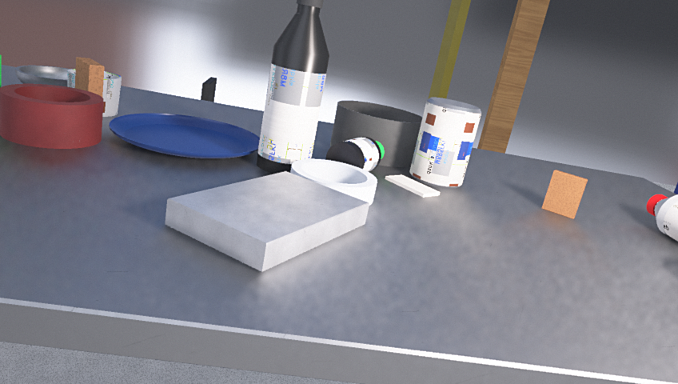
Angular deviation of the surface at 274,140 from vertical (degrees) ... 0
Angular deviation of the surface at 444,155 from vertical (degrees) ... 0
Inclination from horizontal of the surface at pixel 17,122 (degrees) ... 90
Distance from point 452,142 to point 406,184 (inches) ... 3
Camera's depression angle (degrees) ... 18
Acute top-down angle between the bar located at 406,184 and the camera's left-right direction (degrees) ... 49
